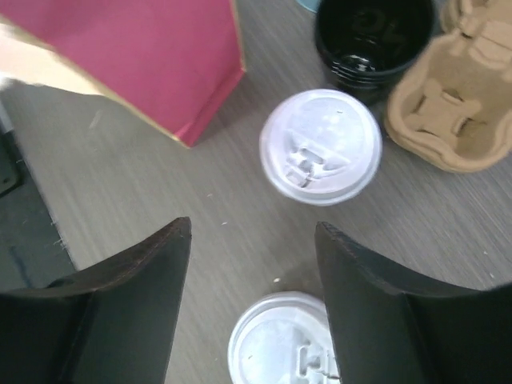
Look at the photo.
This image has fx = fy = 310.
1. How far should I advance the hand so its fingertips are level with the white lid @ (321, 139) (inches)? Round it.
Estimated 4 inches.
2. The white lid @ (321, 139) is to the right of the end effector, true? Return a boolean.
True
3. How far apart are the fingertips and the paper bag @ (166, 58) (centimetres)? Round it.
The gap is 15 centimetres.
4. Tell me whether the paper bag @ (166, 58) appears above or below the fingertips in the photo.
In the photo, the paper bag @ (166, 58) is above the fingertips.
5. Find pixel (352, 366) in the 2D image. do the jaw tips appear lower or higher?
In the 2D image, the jaw tips appear higher than pixel (352, 366).
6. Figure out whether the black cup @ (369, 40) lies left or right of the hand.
Right, no doubt.
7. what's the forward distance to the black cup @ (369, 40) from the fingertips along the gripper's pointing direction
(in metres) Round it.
Approximately 0.22 metres.
